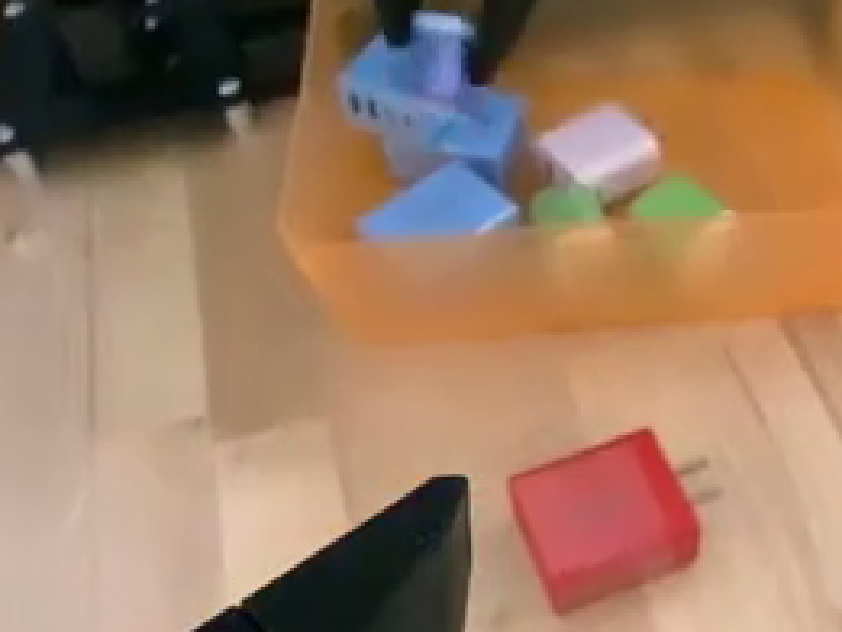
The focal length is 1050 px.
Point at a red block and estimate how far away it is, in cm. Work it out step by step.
Location: (604, 511)
Endpoints: (531, 547), (681, 488)
Size in the image = √((681 - 531)² + (547 - 488)²) = 161 px
Actual size ≈ 5.6 cm
Distance from the camera = focal length · actual size / size in the image = 1050 · 5.6 / 161 = 36.5 cm
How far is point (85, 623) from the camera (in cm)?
36.7
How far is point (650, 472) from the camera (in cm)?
36.8
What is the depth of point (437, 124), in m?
0.469
